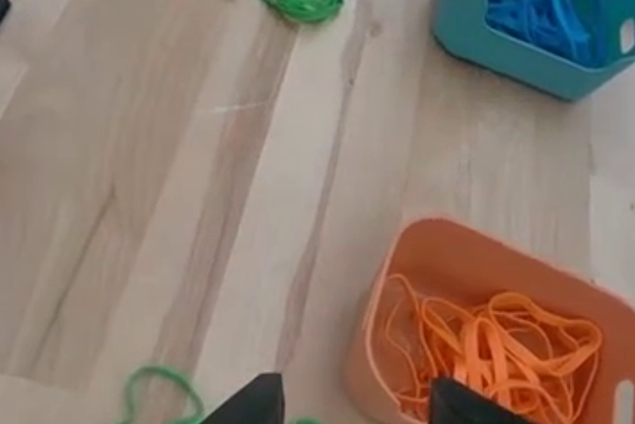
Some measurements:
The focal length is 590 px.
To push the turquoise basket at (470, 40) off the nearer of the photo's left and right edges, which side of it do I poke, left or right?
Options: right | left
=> left
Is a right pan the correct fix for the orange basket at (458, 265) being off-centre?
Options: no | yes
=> yes
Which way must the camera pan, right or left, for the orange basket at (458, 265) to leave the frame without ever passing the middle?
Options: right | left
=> left
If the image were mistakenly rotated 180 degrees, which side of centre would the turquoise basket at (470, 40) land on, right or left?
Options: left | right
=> left
